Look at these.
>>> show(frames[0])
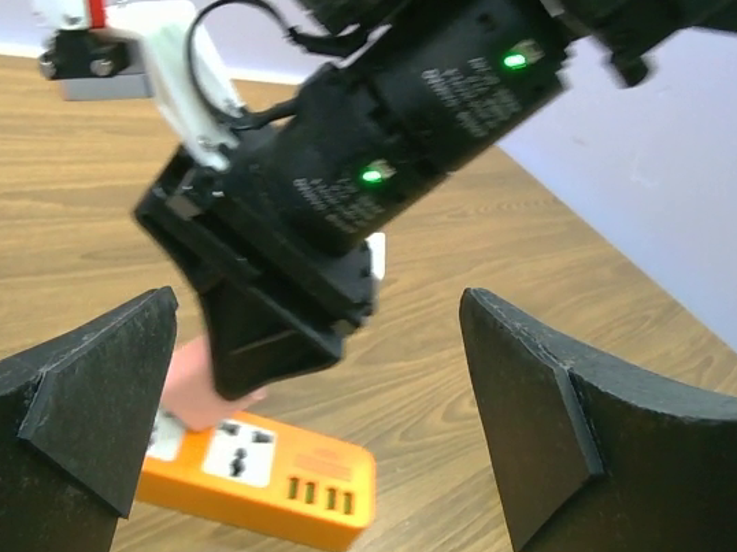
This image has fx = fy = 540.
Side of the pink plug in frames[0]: left.
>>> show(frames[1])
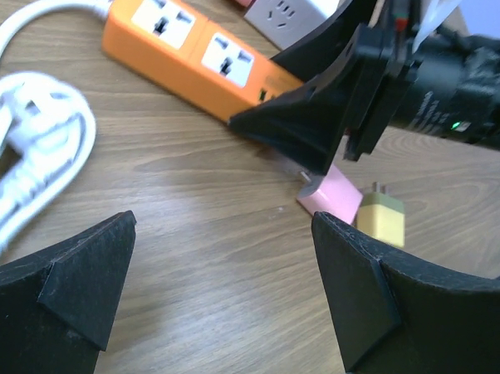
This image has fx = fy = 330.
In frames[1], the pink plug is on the right.
